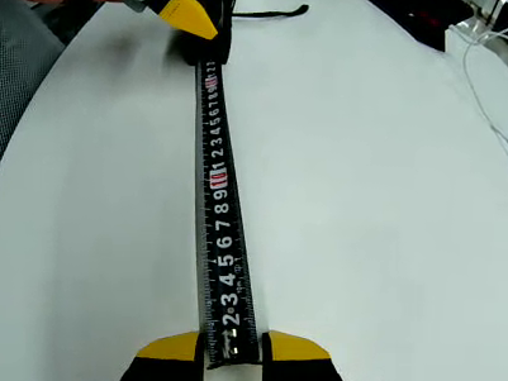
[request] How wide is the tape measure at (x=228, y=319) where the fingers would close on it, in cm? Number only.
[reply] 2.5
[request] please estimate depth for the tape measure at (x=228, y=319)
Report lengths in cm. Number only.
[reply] 11.7
